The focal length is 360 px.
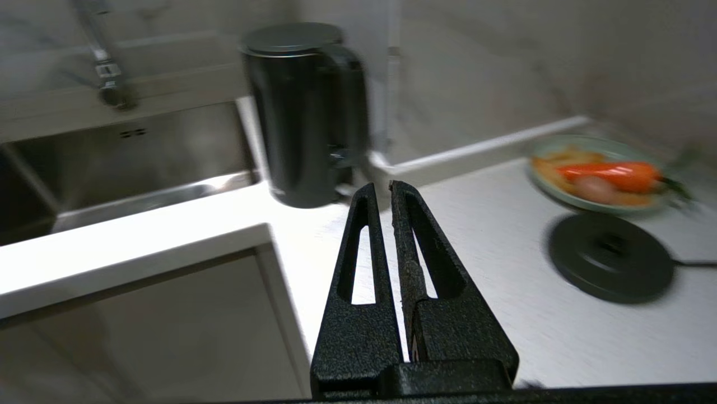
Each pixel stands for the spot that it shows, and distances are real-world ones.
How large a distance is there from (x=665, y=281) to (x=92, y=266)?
2.280 feet

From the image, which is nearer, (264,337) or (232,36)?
(264,337)

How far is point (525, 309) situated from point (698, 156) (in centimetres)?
34.0

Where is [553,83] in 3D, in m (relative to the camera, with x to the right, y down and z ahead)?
(0.317, -0.199, 0.586)

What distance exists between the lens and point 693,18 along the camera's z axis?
0.429m

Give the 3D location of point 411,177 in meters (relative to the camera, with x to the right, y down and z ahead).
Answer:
(0.083, -0.044, 0.571)

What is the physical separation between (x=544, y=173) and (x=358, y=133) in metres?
0.319

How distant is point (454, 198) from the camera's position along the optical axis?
1.810 feet

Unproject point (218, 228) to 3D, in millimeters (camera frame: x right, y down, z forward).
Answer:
(-204, 34, 525)

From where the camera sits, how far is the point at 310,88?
0.453 m

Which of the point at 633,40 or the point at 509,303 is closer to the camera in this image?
the point at 509,303

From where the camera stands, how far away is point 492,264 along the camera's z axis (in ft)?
1.470

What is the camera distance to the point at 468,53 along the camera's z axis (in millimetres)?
513

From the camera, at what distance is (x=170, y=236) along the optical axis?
514 mm

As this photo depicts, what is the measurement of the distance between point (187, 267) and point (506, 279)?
450 mm

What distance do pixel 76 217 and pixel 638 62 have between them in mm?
1179

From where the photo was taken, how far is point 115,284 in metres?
0.497

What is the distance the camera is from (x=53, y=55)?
79.5 cm

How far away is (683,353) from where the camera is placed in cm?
34.9

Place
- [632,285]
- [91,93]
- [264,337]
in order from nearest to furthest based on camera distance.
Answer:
[632,285]
[264,337]
[91,93]

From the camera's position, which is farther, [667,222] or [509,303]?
[667,222]

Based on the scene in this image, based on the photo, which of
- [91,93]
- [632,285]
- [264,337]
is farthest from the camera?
[91,93]

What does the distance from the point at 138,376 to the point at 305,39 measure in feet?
2.103
